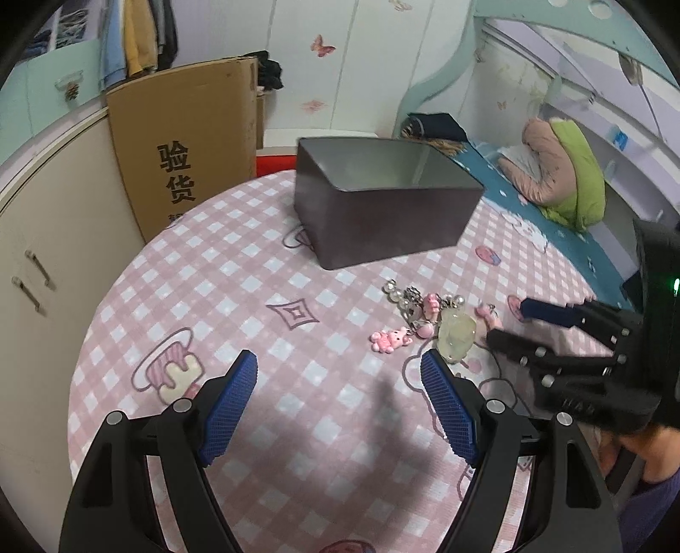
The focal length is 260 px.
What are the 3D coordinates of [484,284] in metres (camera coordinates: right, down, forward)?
(0.129, -0.001, 0.213)

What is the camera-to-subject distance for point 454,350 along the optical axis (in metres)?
0.158

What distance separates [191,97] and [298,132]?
0.832m

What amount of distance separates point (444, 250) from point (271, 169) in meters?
1.078

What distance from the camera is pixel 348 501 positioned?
0.100 m

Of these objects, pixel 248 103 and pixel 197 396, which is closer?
pixel 197 396

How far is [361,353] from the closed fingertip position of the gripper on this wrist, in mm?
30

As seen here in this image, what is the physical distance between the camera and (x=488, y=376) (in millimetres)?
156

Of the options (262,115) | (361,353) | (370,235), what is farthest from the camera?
(262,115)

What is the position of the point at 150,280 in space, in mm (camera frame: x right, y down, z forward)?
(-148, -4, 164)

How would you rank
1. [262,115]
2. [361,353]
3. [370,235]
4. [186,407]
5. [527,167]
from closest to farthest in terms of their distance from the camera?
[186,407] → [361,353] → [370,235] → [262,115] → [527,167]

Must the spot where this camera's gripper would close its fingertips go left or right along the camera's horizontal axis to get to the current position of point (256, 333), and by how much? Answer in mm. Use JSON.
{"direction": "left", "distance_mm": 52}

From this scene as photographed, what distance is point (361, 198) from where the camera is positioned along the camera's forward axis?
153mm

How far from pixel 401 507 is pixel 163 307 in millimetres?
194

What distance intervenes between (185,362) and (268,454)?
0.238 feet

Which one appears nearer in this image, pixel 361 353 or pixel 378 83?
pixel 361 353

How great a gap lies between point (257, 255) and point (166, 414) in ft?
0.488

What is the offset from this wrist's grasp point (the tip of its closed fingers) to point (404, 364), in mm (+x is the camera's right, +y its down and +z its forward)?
(39, 14, 25)

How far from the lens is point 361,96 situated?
1187mm

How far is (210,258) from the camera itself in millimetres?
187

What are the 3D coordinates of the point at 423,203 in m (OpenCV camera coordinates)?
(0.059, -0.059, 0.177)

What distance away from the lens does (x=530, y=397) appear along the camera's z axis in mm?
147

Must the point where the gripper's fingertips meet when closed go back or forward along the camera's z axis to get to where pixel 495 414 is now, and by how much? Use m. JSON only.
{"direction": "back", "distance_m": 0.066}

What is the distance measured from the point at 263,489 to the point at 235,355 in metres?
0.080

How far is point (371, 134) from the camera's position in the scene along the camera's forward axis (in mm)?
1343

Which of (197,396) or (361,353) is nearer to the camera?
(197,396)

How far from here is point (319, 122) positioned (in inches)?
50.37
